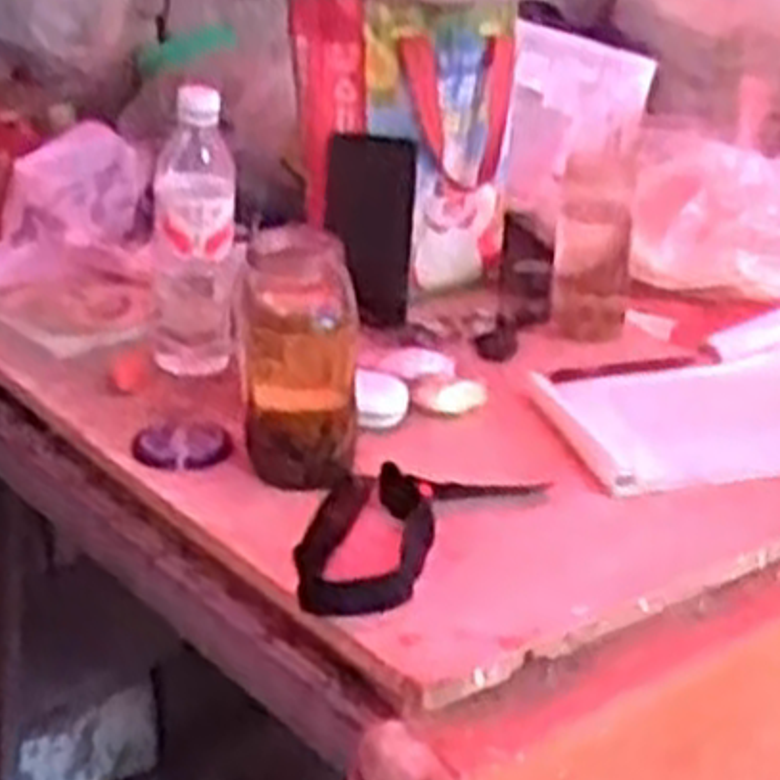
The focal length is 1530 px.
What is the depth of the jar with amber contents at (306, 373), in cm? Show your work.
Edge pixels: (299, 225), (299, 490)
Physical size ≈ 19.0 cm
Size in pixels = 490 - 225 = 265 px
Depth = focal length · physical size / size in pixels = 1530 · 19.0 / 265 = 109.7 cm
